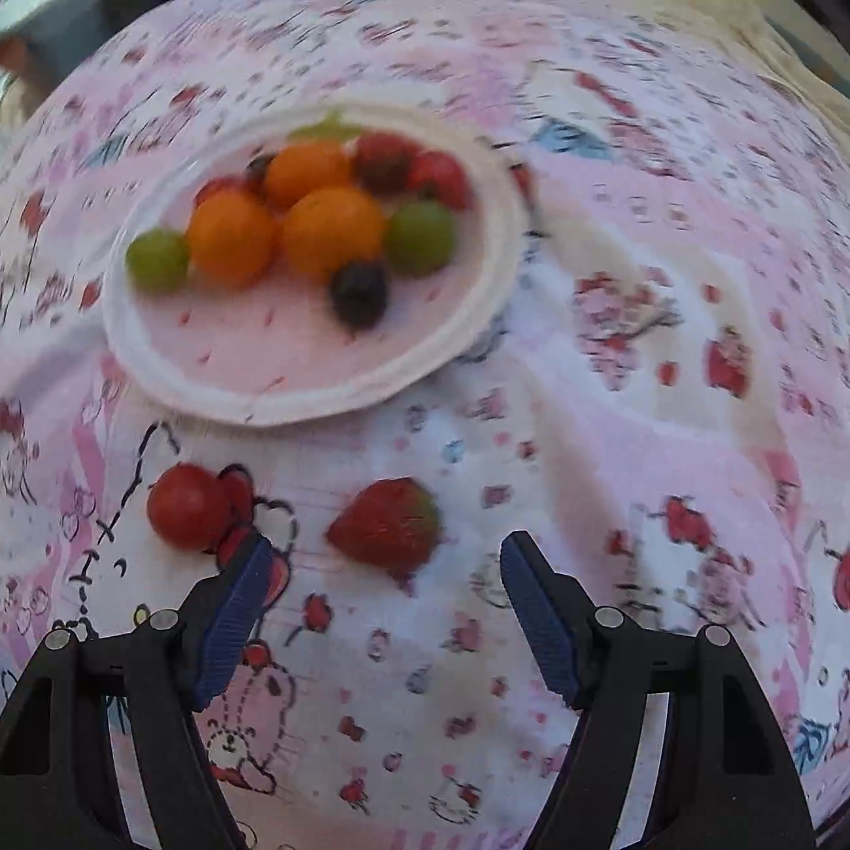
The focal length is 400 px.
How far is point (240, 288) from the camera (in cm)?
17.2
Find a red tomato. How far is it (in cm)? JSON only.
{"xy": [190, 512], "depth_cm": 12.5}
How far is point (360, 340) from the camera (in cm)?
16.0
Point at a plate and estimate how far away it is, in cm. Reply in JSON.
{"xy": [266, 355], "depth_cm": 16.1}
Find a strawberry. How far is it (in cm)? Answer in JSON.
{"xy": [390, 526], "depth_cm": 11.6}
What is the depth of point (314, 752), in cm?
10.2
